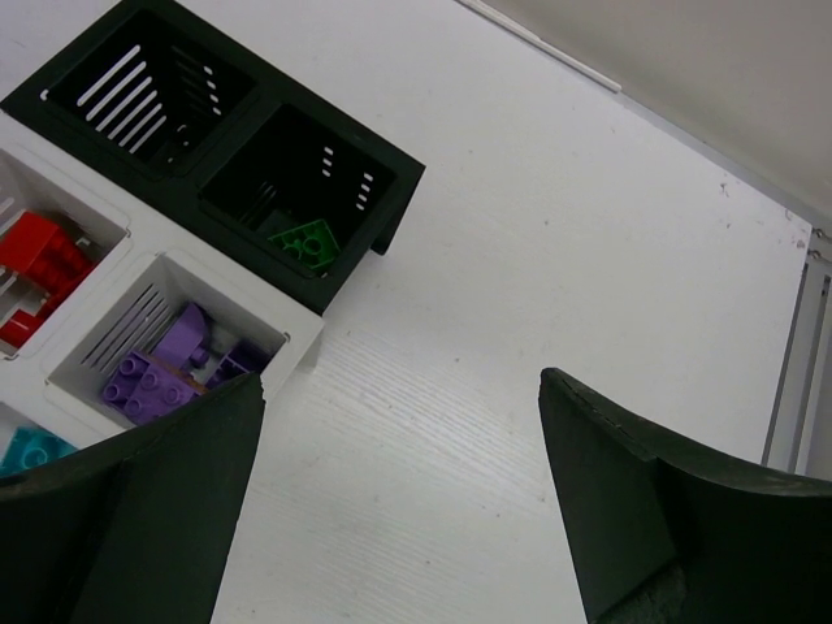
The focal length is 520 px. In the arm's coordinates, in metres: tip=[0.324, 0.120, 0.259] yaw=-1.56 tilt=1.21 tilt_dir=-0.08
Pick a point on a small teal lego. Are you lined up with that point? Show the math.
Small teal lego: pixel (33, 447)
Where the gripper would land if lowered straight down: (335, 447)
Offset right in the picture ≈ -0.182 m
Offset up in the picture ≈ -0.005 m
Picture right, in the arm's axes = (cos(yaw), sin(yaw)) = (cos(-1.56), sin(-1.56)) = (0.011, -1.000)
Picture up, in the arm's axes = (-sin(yaw), cos(yaw)) = (1.000, 0.011)
Move = offset right * picture right + offset up * picture up = -0.182 * (0.011, -1.000) + (-0.005) * (1.000, 0.011) = (-0.007, 0.182) m
New position = tip + move = (0.324, 0.120) + (-0.007, 0.182) = (0.317, 0.302) m
Distance to move = sqrt((-0.007)^2 + 0.182^2) = 0.182 m
Lined up (within 0.02 m)? 0.182 >= 0.02, so no
